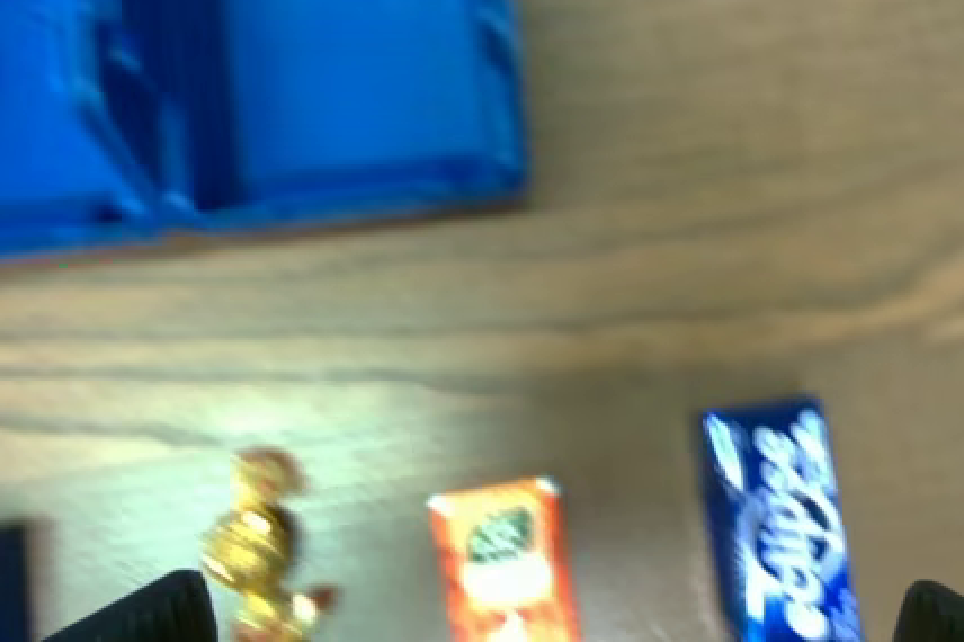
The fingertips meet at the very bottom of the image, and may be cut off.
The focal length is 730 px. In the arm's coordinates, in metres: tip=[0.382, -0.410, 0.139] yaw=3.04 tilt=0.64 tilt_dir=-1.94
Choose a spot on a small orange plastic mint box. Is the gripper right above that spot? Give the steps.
Small orange plastic mint box: pixel (496, 521)
Where the gripper would land: (485, 534)
Gap right in the picture ≈ 0.004 m
Gap up in the picture ≈ 0.004 m
Picture right, in the arm's axes = (cos(yaw), sin(yaw)) = (cos(3.04), sin(3.04)) = (-0.995, 0.101)
Picture up, in the arm's axes = (-sin(yaw), cos(yaw)) = (-0.101, -0.995)
Move = gap right · picture right + gap up · picture up = 0.004 · (-0.995, 0.101) + 0.004 · (-0.101, -0.995) = (-0.004, -0.004) m
New position = tip + move = (0.382, -0.410) + (-0.004, -0.004) = (0.378, -0.414) m
Distance to move = √((-0.004)² + (-0.004)²) = 0.006 m
Lined up (within 0.02 m)? 0.006 < 0.02, so yes
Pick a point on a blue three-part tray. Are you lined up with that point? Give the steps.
Blue three-part tray: pixel (100, 95)
Where the gripper would land: (485, 534)
Gap right in the picture ≈ -0.095 m
Gap up in the picture ≈ 0.103 m
Picture right, in the arm's axes = (cos(yaw), sin(yaw)) = (cos(3.04), sin(3.04)) = (-0.995, 0.101)
Picture up, in the arm's axes = (-sin(yaw), cos(yaw)) = (-0.101, -0.995)
Move = gap right · picture right + gap up · picture up = -0.095 · (-0.995, 0.101) + 0.103 · (-0.101, -0.995) = (0.084, -0.112) m
New position = tip + move = (0.382, -0.410) + (0.084, -0.112) = (0.466, -0.522) m
Distance to move = √(0.084² + (-0.112)²) = 0.140 m
Lined up (within 0.02 m)? 0.140 ≥ 0.02, so no
